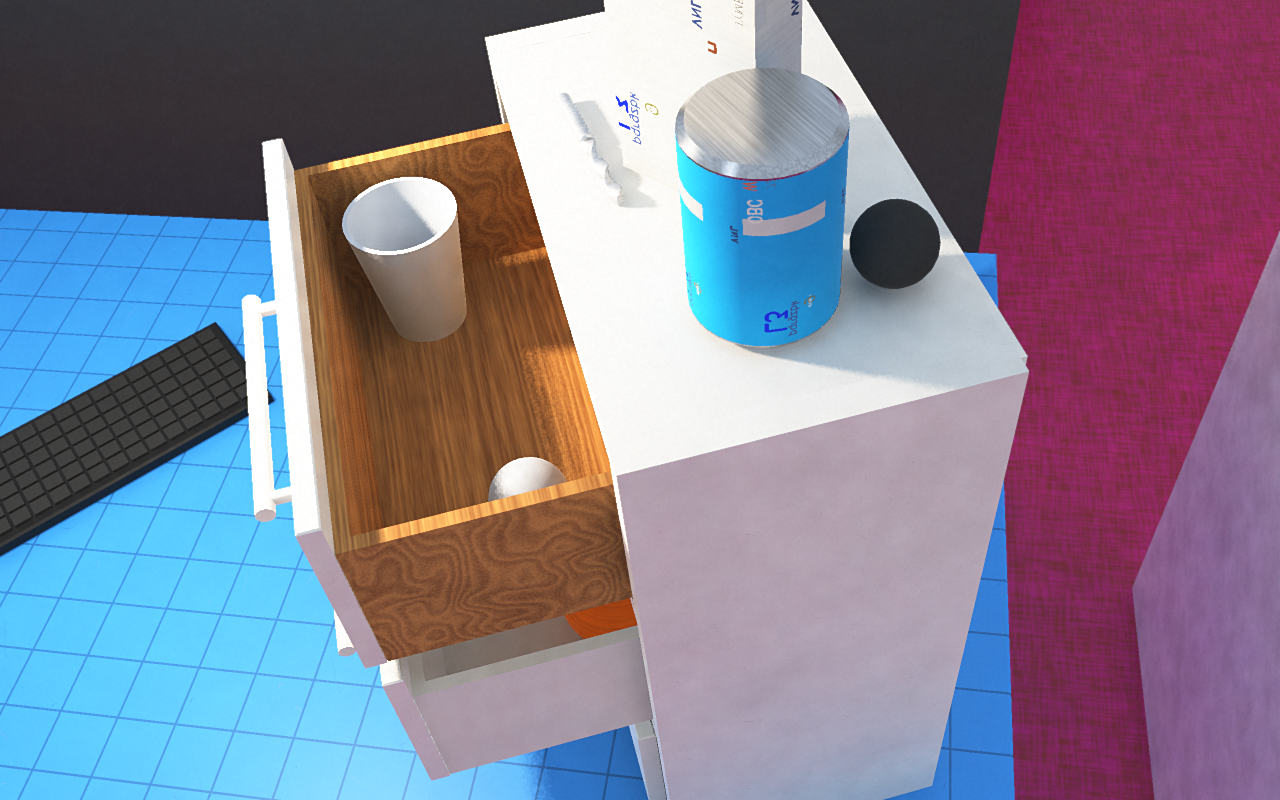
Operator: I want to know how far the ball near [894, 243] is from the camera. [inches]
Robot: 22.8 inches
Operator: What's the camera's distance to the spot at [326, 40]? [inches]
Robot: 58.0 inches
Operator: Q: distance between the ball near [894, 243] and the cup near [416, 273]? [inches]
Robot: 12.3 inches
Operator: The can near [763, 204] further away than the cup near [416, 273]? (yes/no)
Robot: no
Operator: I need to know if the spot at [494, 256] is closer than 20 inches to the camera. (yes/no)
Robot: no
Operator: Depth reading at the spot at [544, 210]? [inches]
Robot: 26.3 inches
